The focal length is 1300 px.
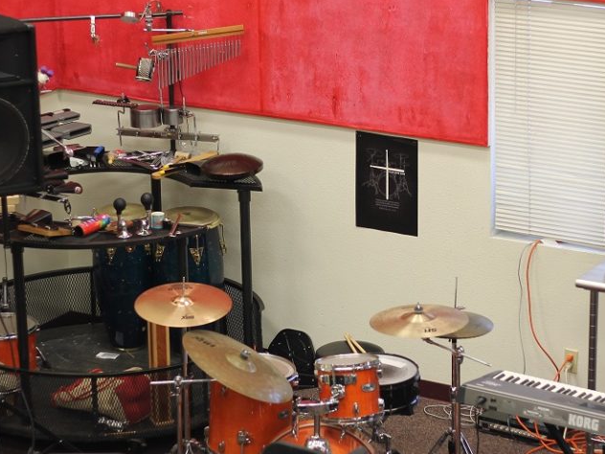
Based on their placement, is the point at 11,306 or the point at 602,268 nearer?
the point at 602,268

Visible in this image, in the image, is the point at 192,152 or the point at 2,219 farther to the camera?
the point at 192,152

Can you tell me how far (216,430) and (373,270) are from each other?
174 cm

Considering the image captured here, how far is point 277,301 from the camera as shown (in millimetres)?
7360

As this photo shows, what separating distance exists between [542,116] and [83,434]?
2.72 m

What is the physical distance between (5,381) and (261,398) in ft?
6.27

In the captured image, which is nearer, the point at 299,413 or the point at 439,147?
the point at 299,413

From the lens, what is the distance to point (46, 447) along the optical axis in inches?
253

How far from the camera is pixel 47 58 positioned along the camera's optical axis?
24.8ft

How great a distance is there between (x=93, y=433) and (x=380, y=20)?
2510mm

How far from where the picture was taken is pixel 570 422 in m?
5.05

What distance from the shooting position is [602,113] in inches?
242

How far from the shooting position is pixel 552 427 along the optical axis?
202 inches

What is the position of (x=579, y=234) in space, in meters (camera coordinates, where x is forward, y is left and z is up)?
(6.39, -1.36, -0.04)

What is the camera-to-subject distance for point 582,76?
618 centimetres

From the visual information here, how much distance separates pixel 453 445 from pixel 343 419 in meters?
0.48

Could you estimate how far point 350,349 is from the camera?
6.11m

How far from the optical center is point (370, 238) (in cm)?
697

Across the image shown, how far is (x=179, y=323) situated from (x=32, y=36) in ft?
4.32

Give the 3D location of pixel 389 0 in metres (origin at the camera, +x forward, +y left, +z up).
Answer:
(6.56, -0.44, 1.14)

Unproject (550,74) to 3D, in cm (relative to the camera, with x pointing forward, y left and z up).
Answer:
(627, -119, 73)
